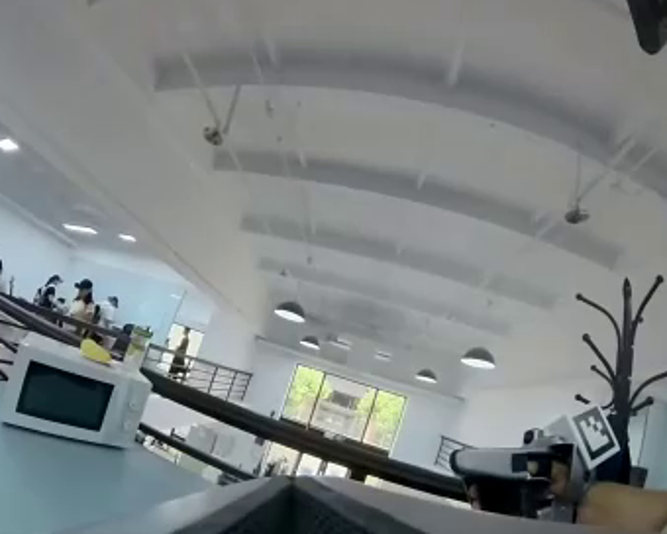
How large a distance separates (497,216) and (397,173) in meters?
1.33

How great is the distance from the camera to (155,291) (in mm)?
5554

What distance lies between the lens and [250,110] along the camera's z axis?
313.7 centimetres

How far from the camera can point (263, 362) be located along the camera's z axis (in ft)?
20.98

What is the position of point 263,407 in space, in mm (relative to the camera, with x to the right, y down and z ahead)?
(-1537, 3154, 6034)

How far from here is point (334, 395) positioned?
632.5 cm

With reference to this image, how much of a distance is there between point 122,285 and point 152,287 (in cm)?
72.6

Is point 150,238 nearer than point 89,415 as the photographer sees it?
No

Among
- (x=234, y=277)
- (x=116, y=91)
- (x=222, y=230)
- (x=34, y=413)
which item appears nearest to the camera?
(x=34, y=413)

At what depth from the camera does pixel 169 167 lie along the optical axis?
3.35m

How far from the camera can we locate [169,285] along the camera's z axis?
18.493ft

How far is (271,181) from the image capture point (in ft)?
13.90

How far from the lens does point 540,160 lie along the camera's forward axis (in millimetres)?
2764

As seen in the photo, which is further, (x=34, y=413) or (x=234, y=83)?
(x=234, y=83)

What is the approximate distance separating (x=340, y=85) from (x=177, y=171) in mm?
2309

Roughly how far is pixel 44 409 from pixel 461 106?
3.12 meters

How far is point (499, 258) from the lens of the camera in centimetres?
433.9

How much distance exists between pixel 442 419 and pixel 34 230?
10543mm

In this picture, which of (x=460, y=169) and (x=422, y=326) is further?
(x=422, y=326)

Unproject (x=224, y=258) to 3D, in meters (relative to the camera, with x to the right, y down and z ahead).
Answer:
(-1.991, -0.209, 5.278)

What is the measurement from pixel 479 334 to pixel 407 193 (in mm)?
3911

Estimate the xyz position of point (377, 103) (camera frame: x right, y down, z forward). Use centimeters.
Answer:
(40.7, -144.4, 256.8)

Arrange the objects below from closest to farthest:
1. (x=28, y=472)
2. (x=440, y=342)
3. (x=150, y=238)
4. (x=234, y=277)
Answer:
(x=28, y=472) → (x=150, y=238) → (x=234, y=277) → (x=440, y=342)
